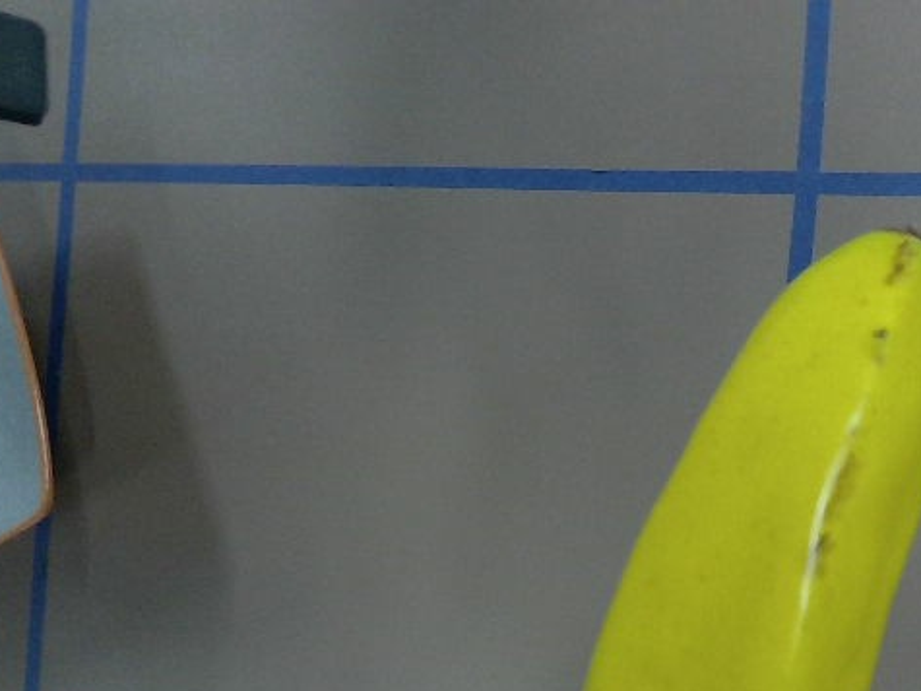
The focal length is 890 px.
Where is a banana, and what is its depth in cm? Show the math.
Position in the image: (728, 688)
Opposite edges: (632, 553), (884, 625)
Span in pixels = sqrt((884 - 632)^2 + (625 - 553)^2) = 262 px
True span ≈ 3.8 cm
Distance from the camera = focal length * true span / span in pixels = 890 * 3.8 / 262 = 12.9 cm
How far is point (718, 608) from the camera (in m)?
0.122
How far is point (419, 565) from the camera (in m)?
0.449
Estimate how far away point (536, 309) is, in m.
0.432
